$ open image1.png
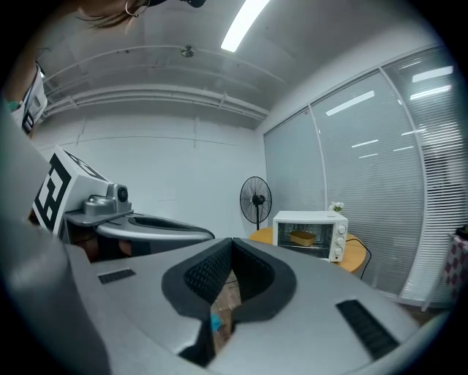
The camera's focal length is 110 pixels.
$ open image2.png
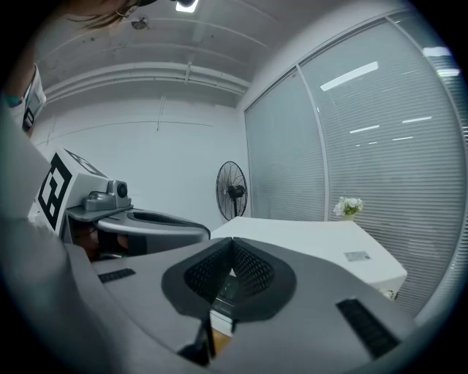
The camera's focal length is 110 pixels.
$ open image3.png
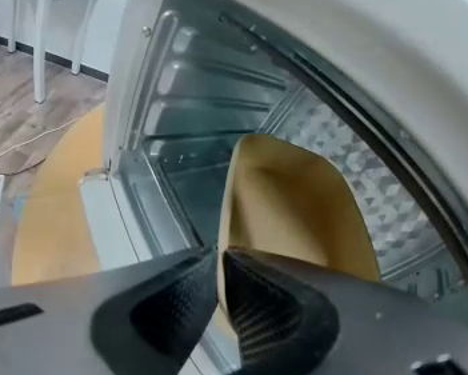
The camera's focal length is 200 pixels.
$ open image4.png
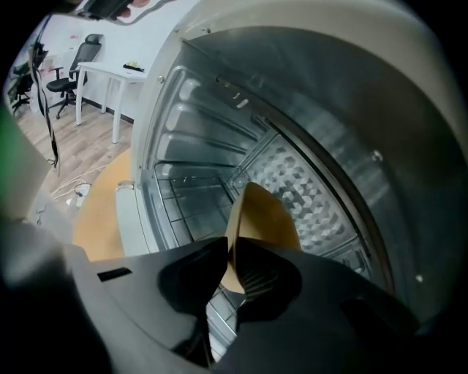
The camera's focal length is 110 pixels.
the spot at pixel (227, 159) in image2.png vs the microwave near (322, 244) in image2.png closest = microwave near (322, 244) in image2.png
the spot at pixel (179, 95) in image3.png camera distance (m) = 0.16
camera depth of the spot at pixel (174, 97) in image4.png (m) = 0.09
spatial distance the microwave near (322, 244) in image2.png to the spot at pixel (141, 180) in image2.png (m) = 1.82
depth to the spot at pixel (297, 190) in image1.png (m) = 1.47
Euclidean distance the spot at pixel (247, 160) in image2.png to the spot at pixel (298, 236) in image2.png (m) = 1.55
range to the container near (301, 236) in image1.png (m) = 0.61
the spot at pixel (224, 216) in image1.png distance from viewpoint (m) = 1.97
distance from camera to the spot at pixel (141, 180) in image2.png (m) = 1.26
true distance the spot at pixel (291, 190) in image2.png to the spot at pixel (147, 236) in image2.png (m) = 1.16
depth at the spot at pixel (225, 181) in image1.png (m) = 2.03
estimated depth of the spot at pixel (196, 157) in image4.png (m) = 0.18
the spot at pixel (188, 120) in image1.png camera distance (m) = 1.82
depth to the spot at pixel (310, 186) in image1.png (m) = 1.28
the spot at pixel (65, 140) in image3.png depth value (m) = 0.22
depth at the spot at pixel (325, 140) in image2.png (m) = 0.69
